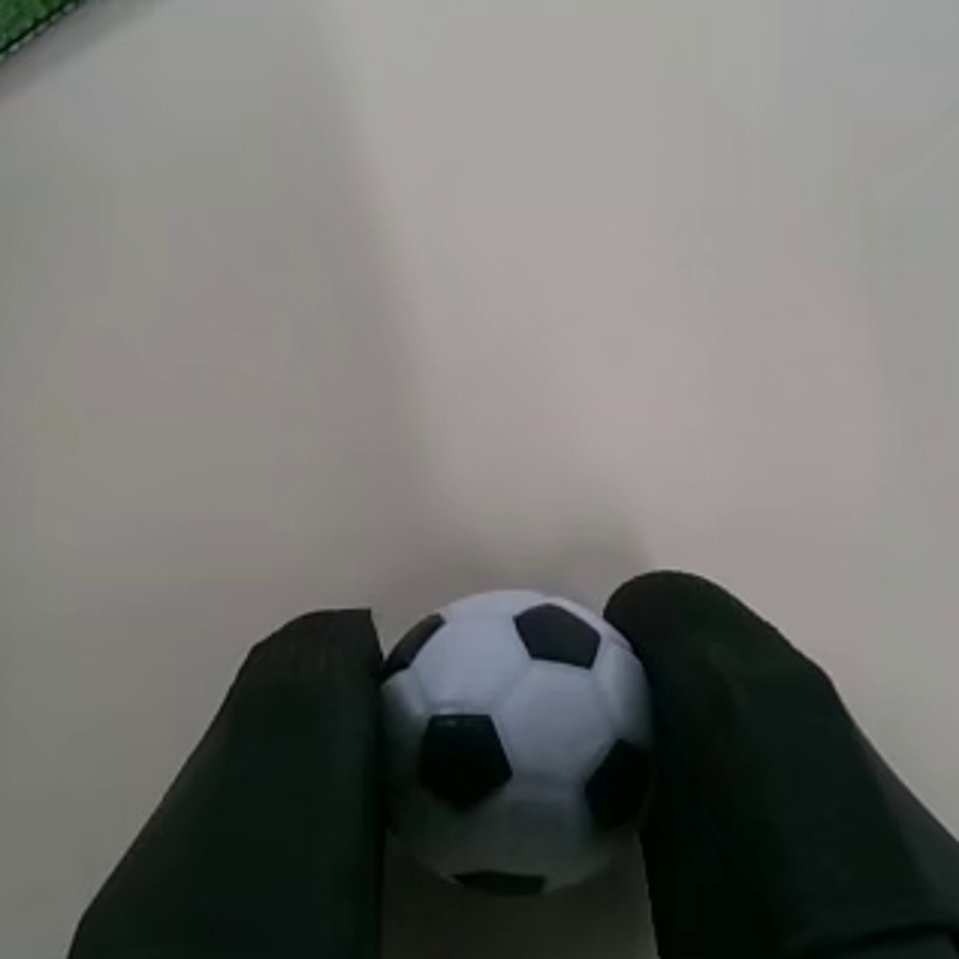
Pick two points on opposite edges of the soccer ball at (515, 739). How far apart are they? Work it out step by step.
Actual size ~ 2.1 cm
Opposite edges: (515, 592), (515, 891)
Apparent size = 891 - 592 = 299 px
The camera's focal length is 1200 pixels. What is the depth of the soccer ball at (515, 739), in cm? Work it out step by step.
Depth = focal length * actual size / apparent size = 1200 * 2.1 / 299 = 8.4 cm
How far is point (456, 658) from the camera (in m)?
0.084
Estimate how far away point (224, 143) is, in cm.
14.2
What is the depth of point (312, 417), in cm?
12.4
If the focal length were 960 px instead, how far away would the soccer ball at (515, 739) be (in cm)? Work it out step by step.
Depth = focal length * actual size / apparent size = 960 * 2.1 / 299 = 6.7 cm
